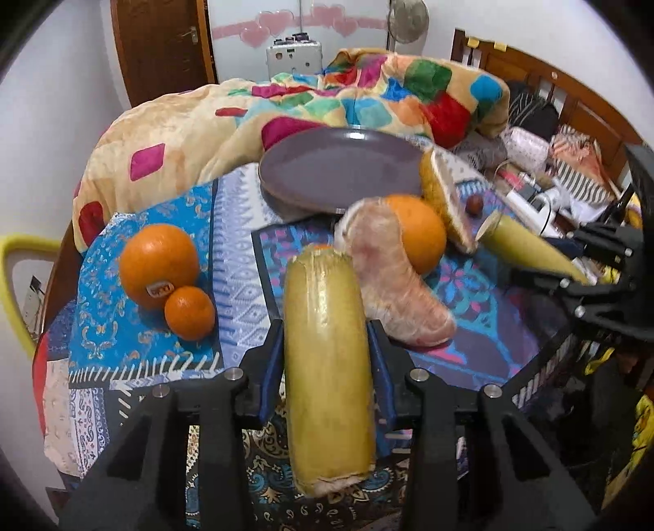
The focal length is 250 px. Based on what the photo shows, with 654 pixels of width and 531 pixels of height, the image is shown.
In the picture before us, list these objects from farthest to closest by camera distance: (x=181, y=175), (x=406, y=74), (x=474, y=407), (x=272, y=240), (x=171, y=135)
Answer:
(x=406, y=74)
(x=171, y=135)
(x=181, y=175)
(x=272, y=240)
(x=474, y=407)

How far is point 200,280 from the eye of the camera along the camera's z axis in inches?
7.31

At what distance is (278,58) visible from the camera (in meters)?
1.18

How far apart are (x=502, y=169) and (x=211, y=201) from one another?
84.8cm

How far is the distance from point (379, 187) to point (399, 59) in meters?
0.68

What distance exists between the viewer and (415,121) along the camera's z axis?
498 mm

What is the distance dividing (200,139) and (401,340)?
50.7cm

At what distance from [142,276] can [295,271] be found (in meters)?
0.11

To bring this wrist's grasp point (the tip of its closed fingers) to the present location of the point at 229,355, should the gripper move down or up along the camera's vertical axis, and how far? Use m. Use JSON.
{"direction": "down", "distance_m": 0.026}

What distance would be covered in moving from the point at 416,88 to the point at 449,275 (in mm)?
674

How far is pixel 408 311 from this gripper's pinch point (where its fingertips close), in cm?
5.0

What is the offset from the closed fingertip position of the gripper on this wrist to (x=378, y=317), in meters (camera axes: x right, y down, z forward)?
(0.030, -0.003, 0.010)

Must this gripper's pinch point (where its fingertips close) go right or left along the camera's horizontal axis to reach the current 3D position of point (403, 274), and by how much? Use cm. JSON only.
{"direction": "right", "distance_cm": 4.6}

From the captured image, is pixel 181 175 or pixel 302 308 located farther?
pixel 181 175

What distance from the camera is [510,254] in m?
0.15

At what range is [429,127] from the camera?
1.664 ft

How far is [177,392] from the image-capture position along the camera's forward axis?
6.6 centimetres

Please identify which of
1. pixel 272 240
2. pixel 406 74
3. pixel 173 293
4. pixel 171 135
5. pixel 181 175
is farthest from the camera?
pixel 406 74

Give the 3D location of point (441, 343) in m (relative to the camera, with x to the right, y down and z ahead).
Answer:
(0.074, 0.052, 0.146)

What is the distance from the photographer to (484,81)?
0.42 m

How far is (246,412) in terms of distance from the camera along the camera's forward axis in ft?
0.21

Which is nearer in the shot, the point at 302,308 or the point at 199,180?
the point at 302,308

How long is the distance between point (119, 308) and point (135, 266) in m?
0.08

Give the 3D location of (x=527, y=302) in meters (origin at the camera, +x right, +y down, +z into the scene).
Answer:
(0.169, 0.033, 0.161)

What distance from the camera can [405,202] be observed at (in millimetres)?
164

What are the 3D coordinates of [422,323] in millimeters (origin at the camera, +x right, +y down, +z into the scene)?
(56, 36, 140)
